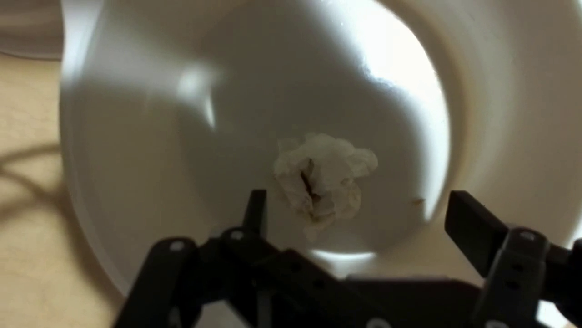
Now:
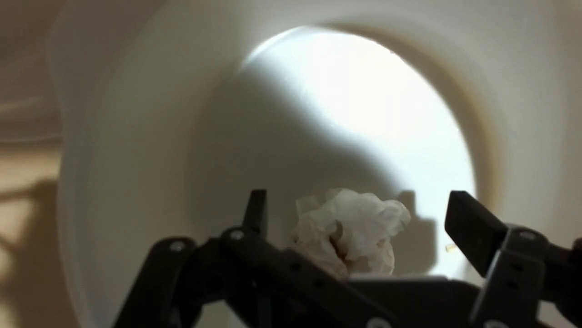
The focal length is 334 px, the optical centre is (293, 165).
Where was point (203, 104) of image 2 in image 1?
[198, 40]
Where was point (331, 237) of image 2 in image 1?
[302, 172]
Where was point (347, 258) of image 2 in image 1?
[313, 191]
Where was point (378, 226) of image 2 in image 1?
[345, 166]
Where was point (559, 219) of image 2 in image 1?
[515, 178]
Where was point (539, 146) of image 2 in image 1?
[509, 109]
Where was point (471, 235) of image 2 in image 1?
on the gripper
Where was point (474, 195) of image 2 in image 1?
[448, 153]
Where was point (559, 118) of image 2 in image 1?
[527, 80]
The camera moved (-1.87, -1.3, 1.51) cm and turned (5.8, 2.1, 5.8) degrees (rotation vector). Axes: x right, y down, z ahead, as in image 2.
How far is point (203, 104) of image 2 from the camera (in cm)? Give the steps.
Same point in image 1: (198, 40)
Lens distortion: small
With the camera's turn undone = (198, 40) rotated by (-5.8, -2.1, -5.8) degrees = (177, 87)
Parallax in x = 177 − 203 = -26 px
Pixels from centre = 177 − 293 = -116 px
Depth = (focal length × move right − pixels from centre × move ahead) ÷ parallax = (334 × (-1.87) − (-116) × 1.51) ÷ (-26) = (-624.58 − (-175.16)) ÷ (-26) = -449.42 ÷ (-26) = 17.3 cm
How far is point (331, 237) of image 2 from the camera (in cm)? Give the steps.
Same point in image 1: (302, 172)
Lens distortion: small
With the camera's turn undone = (302, 172) rotated by (-5.8, -2.1, -5.8) degrees = (292, 206)
Parallax in x = 292 − 331 = -39 px
Pixels from centre = 292 − 293 = -1 px
Depth = (focal length × move right − pixels from centre × move ahead) ÷ parallax = (334 × (-1.87) − (-1) × 1.51) ÷ (-39) = (-624.58 − (-1.51)) ÷ (-39) = -623.07 ÷ (-39) = 16.0 cm
